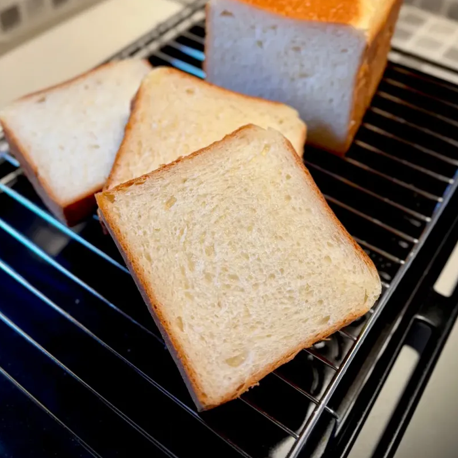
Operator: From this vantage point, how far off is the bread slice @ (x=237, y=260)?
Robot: Somewhere near 39.1 centimetres.
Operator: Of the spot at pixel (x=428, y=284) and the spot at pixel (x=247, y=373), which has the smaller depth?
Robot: The spot at pixel (x=247, y=373) is closer.
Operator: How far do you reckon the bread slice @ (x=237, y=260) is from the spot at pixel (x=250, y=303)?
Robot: Just about 2.1 centimetres.
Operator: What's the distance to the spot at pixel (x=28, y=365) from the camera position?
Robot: Estimated at 40.1 centimetres.
